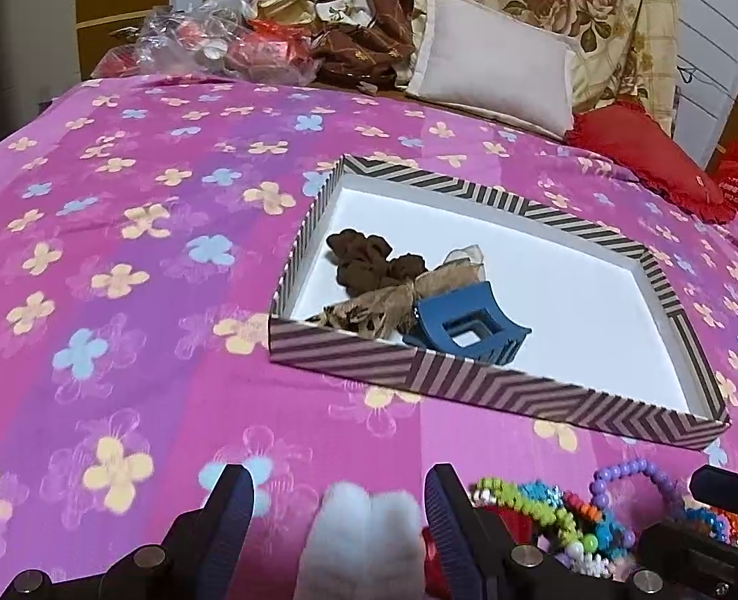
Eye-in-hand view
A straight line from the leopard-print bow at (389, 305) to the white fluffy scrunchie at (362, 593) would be 0.154 meters long.
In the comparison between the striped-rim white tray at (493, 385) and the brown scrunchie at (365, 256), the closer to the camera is the striped-rim white tray.
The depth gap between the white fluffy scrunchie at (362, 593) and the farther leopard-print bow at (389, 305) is 0.118 meters.
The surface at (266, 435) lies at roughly 0.204 meters from the camera.
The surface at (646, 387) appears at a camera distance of 0.279 meters.
